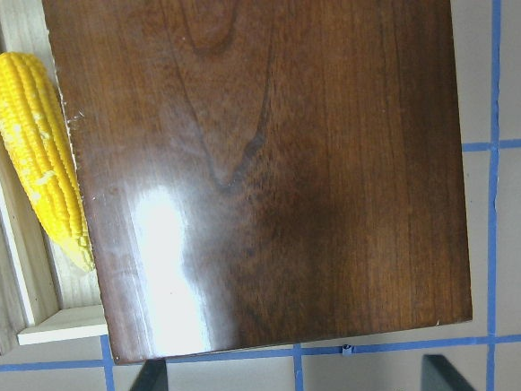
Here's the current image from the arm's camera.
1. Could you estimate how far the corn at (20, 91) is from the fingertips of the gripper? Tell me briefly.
288 mm from the fingertips.
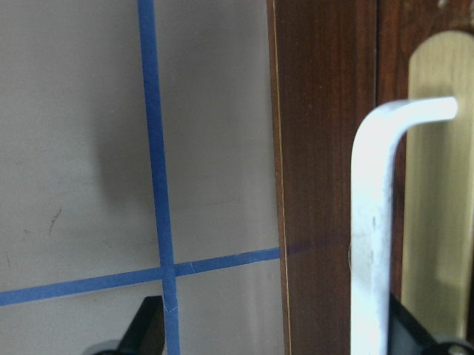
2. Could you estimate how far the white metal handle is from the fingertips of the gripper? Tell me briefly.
96 mm from the fingertips.
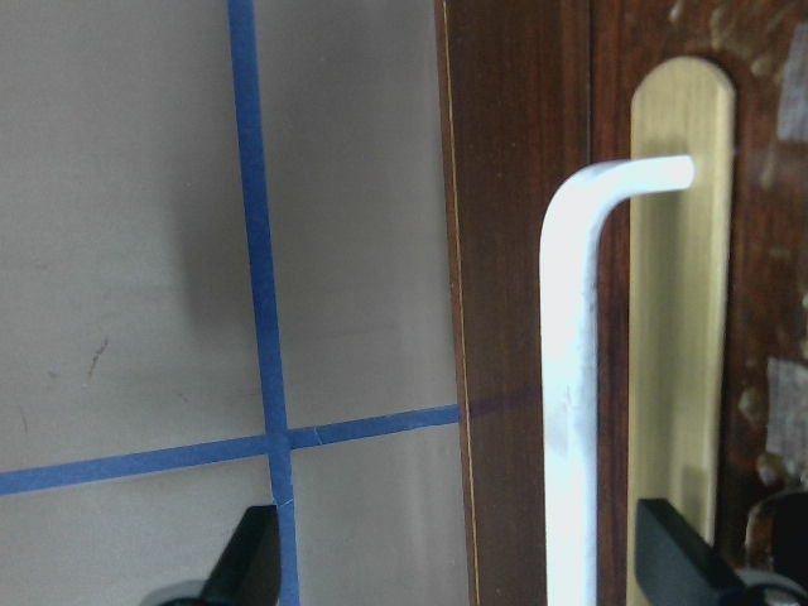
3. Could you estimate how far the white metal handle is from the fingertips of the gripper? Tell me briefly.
91 mm from the fingertips.
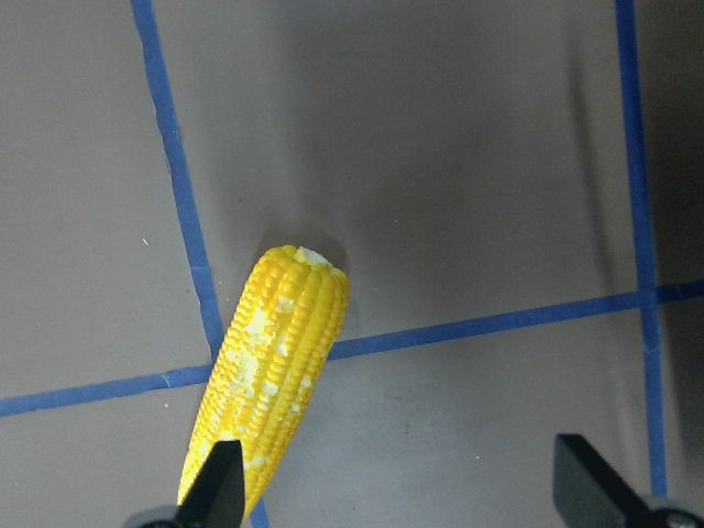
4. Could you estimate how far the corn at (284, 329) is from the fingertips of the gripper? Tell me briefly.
89 mm from the fingertips.
